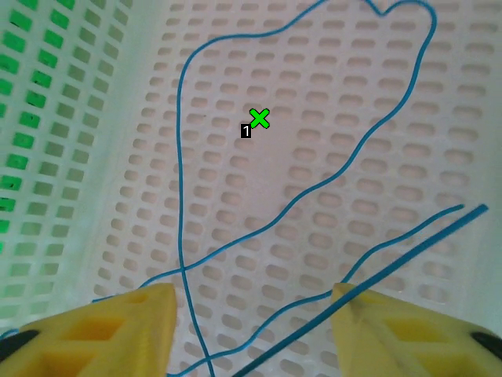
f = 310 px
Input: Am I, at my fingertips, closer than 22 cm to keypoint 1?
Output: yes
